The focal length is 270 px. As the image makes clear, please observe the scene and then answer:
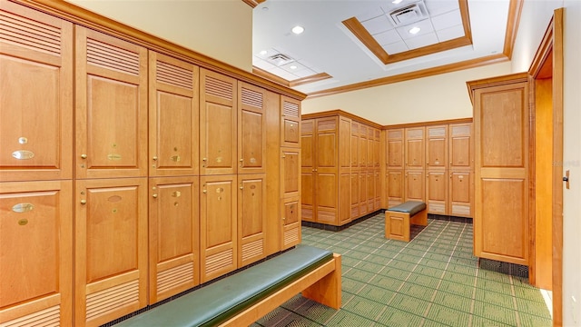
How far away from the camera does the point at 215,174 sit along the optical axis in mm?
2842

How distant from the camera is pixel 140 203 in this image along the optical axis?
7.29 feet

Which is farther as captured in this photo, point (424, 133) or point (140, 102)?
point (424, 133)

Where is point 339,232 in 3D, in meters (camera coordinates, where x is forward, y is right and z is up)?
(5.23, 0.96, -1.35)

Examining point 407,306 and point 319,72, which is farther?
point 319,72

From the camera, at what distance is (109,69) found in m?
2.03

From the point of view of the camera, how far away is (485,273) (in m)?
3.28

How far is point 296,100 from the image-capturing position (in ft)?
13.3

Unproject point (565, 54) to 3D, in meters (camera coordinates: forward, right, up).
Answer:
(1.80, 1.86, 0.74)

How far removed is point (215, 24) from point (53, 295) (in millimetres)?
3314

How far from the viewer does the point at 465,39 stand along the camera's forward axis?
561cm

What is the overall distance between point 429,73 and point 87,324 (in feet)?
26.4

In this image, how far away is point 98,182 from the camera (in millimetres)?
1985

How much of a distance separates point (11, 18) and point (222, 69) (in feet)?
5.21

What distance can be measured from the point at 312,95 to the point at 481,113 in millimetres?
6252

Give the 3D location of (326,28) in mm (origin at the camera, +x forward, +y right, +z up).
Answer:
(4812, 649, 2442)

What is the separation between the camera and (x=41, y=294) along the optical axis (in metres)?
1.71

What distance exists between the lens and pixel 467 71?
650 centimetres

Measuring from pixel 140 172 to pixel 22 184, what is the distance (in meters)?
0.71

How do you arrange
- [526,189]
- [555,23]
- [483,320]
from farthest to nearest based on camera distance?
[526,189] > [483,320] > [555,23]

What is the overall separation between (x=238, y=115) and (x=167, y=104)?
85 centimetres

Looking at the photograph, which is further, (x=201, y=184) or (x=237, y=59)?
(x=237, y=59)

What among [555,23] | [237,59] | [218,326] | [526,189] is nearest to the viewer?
[218,326]
